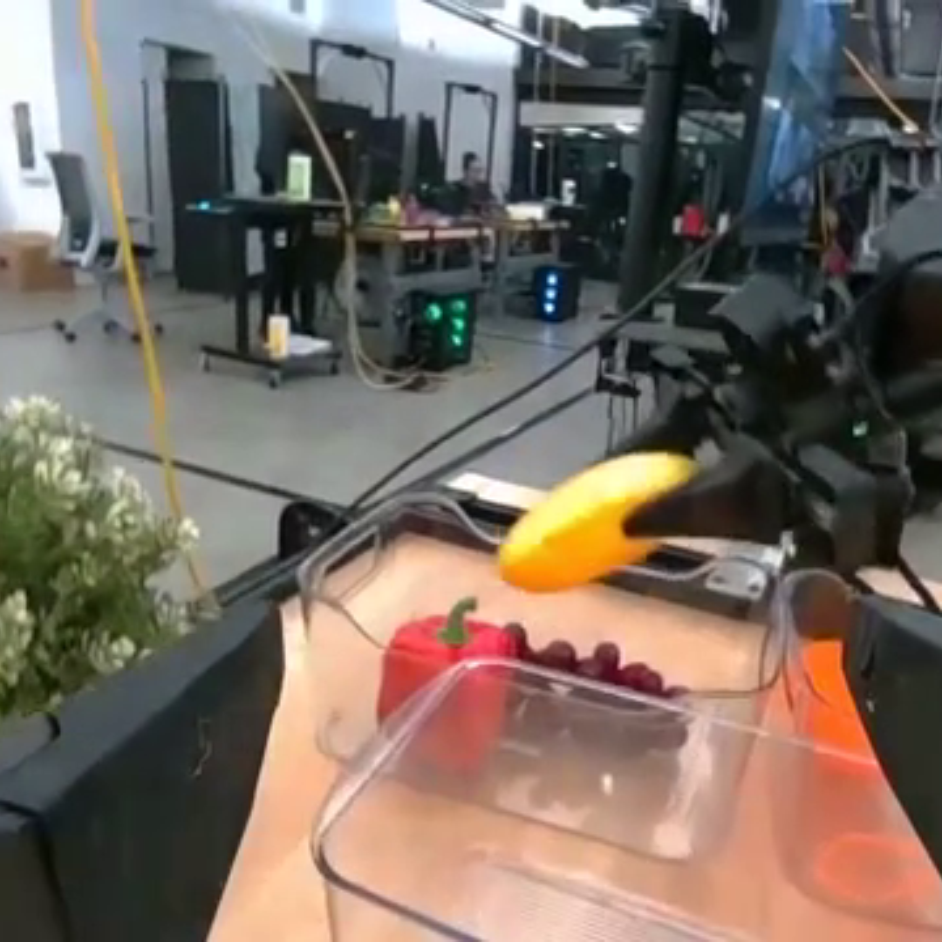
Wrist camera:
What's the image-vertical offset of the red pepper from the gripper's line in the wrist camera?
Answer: down by 18.2 centimeters
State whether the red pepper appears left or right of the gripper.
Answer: left
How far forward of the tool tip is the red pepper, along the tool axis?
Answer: 30.5 centimeters
